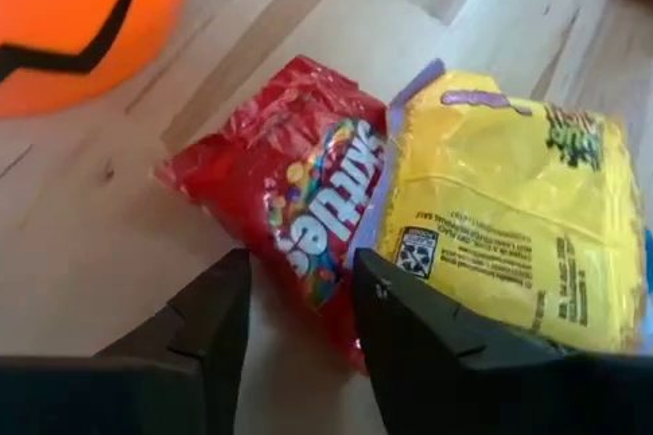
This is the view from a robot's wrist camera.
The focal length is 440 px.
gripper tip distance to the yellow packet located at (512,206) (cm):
5.7
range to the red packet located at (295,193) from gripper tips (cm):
2.0
